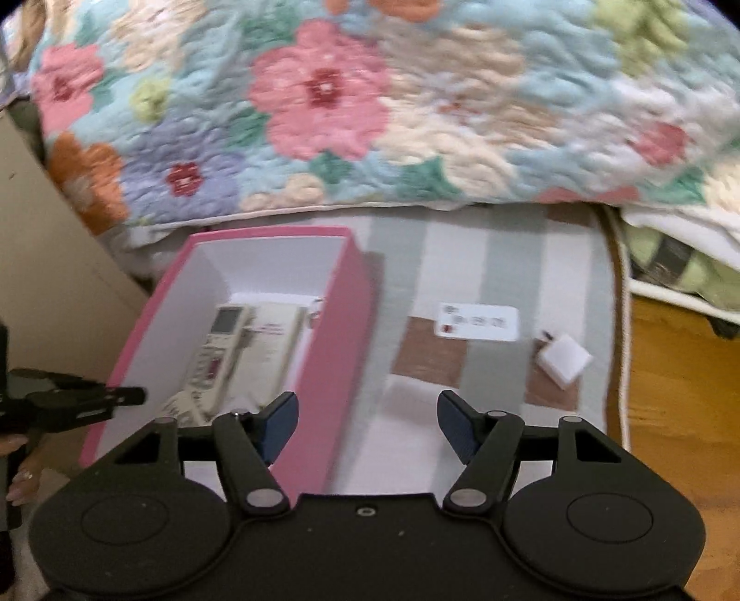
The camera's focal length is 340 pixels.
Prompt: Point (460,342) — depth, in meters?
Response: 0.329 m

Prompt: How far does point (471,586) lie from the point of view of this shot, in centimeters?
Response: 3.6 cm

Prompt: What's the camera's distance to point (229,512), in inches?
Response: 2.0 in

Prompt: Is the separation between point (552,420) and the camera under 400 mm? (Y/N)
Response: Y

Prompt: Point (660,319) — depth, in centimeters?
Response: 29.0 cm

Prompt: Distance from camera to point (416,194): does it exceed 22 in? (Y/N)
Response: N

